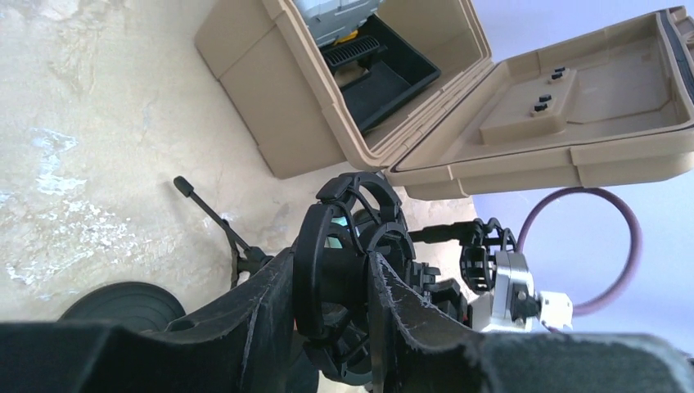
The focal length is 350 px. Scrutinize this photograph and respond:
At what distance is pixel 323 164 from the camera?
386 millimetres

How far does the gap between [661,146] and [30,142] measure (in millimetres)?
465

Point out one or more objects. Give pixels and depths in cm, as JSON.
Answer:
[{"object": "black shock mount", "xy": [305, 255], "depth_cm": 13.3}]

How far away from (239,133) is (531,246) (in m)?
0.724

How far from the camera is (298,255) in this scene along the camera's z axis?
134 millimetres

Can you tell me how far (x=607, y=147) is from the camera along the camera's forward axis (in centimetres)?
21.8

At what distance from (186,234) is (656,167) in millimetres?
404

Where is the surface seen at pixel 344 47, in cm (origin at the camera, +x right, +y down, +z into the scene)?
(-1.0, -20.9, 48.1)

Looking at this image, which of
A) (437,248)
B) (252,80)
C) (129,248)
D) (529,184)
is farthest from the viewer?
(437,248)

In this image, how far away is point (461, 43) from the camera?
63.7 cm

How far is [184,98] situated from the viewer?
0.399 meters

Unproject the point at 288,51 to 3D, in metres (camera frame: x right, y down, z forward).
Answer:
(-0.060, -0.138, 0.328)

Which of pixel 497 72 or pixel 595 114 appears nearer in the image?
pixel 595 114

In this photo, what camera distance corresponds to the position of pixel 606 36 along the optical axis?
524mm

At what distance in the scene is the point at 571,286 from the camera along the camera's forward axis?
801mm

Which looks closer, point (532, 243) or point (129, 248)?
point (129, 248)

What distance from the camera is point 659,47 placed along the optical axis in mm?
391

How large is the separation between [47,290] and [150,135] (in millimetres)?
167
